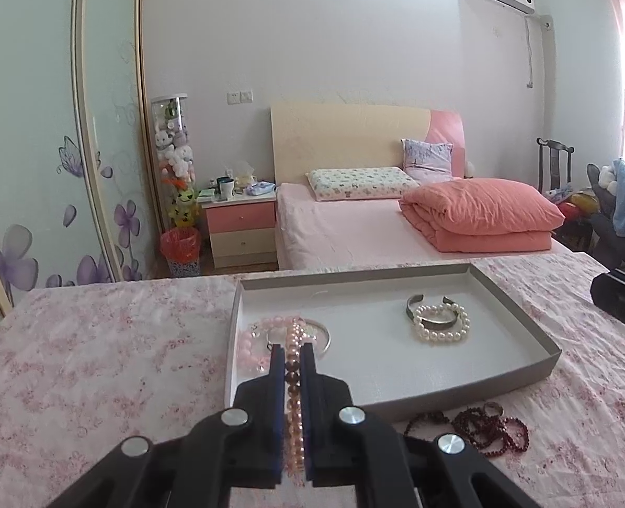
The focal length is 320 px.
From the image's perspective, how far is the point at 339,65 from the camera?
2002 millimetres

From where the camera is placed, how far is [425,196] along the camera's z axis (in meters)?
1.381

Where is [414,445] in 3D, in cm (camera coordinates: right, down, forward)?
(2.5, 4.5, 6.4)

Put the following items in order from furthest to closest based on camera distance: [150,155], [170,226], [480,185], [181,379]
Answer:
[170,226]
[150,155]
[480,185]
[181,379]

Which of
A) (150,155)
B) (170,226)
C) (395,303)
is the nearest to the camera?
(395,303)

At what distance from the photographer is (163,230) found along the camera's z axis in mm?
2248

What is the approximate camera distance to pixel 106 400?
0.241 metres

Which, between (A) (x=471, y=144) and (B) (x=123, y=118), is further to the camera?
(A) (x=471, y=144)

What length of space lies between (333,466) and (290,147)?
220.8cm

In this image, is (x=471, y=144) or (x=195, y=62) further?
(x=471, y=144)

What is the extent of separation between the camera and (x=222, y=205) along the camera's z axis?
6.318 feet

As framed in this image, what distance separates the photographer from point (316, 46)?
1.925 metres

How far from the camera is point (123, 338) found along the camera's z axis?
0.331 metres

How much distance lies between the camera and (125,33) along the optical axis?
1433mm

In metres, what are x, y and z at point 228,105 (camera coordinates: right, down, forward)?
(-0.564, -1.037, 2.003)

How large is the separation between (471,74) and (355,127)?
1.190 meters

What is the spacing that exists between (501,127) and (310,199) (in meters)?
1.935

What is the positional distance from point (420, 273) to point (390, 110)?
2.059m

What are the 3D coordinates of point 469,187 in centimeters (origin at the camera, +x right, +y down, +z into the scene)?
(70.5, -30.7, 130.2)

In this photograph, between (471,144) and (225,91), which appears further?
(471,144)

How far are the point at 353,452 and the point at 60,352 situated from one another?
1.314 ft

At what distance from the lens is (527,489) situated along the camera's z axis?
15.2cm

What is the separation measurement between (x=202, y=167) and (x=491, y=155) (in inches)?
94.40
